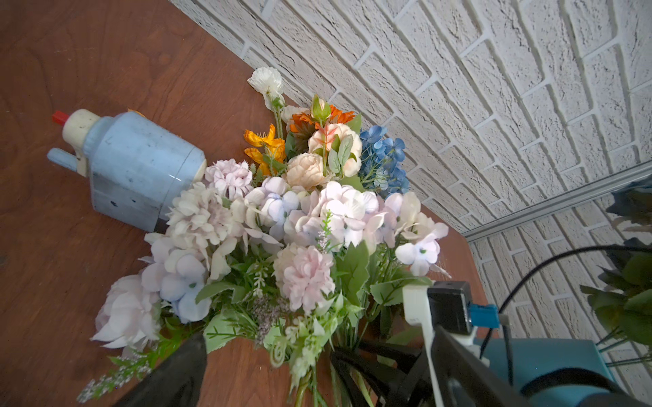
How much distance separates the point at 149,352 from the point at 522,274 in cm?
94.6

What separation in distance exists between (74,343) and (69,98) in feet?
0.692

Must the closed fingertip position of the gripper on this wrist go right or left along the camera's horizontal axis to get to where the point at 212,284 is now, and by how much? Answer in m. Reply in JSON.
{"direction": "left", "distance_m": 0.079}

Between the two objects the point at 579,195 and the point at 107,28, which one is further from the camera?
the point at 579,195

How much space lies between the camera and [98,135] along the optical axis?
155mm

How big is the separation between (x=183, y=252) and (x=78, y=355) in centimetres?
10.3

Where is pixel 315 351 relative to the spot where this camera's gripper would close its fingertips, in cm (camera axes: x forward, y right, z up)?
(5.9, -0.3, -3.7)

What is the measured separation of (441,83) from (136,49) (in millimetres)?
515

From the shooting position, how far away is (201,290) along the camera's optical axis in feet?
0.535

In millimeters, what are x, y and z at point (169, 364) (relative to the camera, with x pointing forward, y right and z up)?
(73, -48, -45)

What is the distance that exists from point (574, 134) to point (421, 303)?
0.678 meters

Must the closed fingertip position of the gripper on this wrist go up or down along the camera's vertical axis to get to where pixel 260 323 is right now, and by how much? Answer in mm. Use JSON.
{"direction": "down", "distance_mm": 28}

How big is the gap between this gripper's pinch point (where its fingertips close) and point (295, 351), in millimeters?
73

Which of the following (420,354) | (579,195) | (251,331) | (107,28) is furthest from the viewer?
(579,195)

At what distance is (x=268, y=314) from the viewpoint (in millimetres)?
174

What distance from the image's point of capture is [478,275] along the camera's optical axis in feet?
2.667

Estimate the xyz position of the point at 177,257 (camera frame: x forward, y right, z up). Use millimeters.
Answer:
(156, -97, -29)

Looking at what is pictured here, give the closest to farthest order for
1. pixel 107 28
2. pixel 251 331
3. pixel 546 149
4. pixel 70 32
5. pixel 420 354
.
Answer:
pixel 251 331, pixel 420 354, pixel 70 32, pixel 107 28, pixel 546 149

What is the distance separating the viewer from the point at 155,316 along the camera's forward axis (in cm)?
16.7

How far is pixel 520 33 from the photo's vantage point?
1.296ft

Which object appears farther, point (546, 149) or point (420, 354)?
point (546, 149)

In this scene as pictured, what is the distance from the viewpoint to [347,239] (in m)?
0.185

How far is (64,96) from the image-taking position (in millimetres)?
219

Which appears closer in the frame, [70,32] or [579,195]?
[70,32]

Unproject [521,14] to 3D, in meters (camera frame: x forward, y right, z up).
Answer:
(0.374, 0.329, 0.305)

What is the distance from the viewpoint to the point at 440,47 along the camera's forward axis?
0.419 meters

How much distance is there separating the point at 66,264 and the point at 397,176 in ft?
1.443
